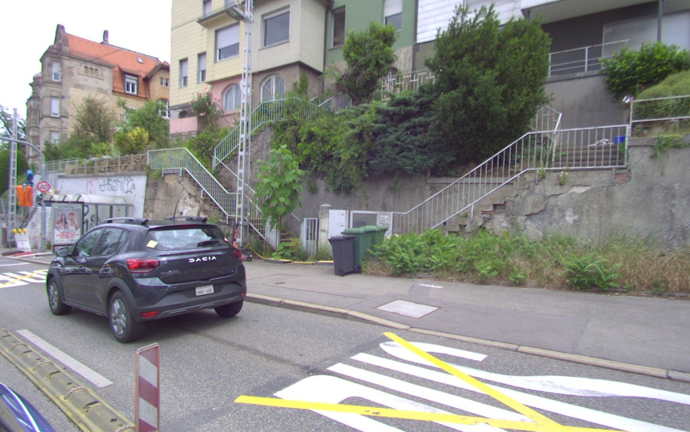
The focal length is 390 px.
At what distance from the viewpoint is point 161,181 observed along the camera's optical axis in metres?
17.0

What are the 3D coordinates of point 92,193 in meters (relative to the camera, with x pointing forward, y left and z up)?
(20.55, 13.45, 1.15)

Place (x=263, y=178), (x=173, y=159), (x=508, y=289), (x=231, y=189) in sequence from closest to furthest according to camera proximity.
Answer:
(x=508, y=289) → (x=263, y=178) → (x=231, y=189) → (x=173, y=159)

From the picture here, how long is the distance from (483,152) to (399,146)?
2329mm

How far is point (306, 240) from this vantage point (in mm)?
12541

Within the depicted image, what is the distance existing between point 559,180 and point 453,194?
3.26 metres

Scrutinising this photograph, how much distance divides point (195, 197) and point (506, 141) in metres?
11.7

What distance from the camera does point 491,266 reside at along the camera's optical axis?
772 cm

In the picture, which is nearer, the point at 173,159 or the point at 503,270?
the point at 503,270

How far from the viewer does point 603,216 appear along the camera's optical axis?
8.17 meters

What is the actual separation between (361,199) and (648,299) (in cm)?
853

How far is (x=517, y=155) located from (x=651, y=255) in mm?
5115

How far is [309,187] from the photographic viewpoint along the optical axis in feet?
47.6

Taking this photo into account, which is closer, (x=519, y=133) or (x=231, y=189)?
(x=519, y=133)

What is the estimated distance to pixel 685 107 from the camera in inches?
364

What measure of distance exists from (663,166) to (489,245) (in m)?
3.50

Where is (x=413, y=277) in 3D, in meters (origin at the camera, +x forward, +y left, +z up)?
(8.64, -1.50, -1.32)

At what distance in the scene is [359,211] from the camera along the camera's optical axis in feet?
43.9

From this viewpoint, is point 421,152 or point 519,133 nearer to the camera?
point 519,133

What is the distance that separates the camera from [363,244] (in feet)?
30.8

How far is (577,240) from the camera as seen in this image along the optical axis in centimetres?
826

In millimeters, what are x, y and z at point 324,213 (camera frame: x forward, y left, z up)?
(14201, 749, 84)

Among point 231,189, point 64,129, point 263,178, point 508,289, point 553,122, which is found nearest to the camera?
point 508,289
